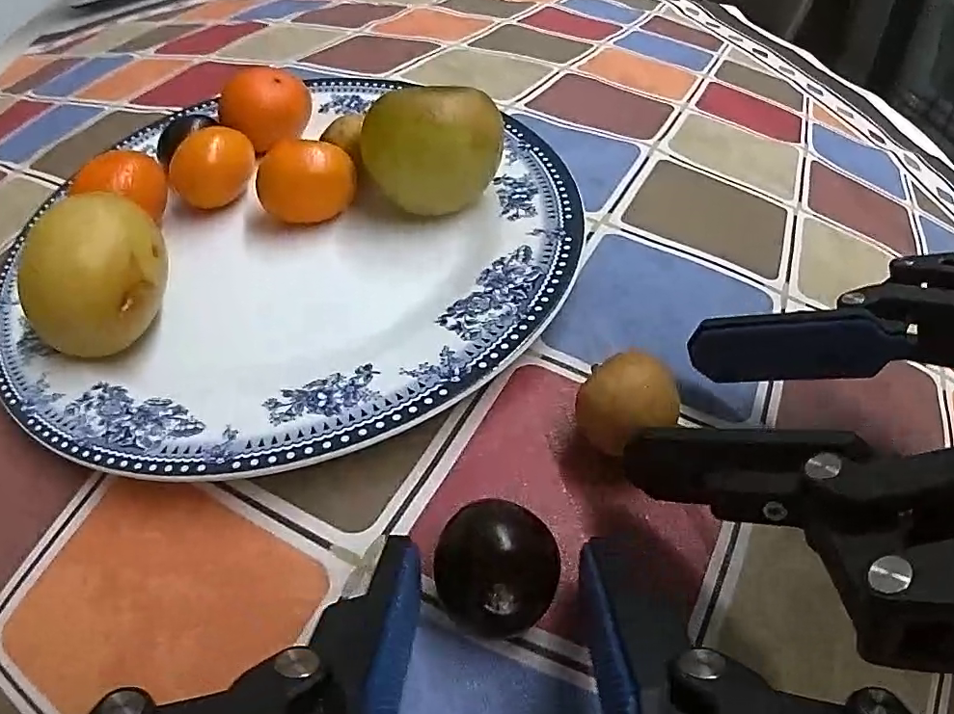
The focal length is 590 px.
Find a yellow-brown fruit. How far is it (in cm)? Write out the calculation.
Location: (627, 402)
Opposite edges: (575, 431), (671, 373)
Size in the image = √((671 − 575)² + (431 − 373)²) = 112 px
Real size ≈ 2.7 cm
Distance from the camera = focal length × real size / size in the image = 590 × 2.7 / 112 = 14.2 cm
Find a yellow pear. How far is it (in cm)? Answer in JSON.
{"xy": [94, 275], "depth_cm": 12.7}
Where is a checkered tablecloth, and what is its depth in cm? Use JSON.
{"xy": [169, 597], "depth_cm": 11.6}
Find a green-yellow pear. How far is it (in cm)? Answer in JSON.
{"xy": [434, 149], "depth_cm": 17.4}
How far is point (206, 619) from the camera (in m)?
0.114
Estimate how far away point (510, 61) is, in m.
0.317
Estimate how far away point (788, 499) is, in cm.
9.8
